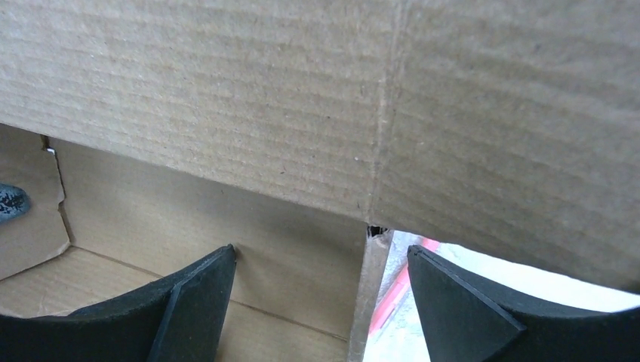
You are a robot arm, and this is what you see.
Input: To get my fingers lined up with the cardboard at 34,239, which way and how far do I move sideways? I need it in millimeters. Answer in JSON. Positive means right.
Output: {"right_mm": -150}
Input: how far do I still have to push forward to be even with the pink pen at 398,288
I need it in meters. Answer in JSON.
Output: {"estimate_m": 0.03}
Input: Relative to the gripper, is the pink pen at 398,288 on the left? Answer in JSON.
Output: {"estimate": false}
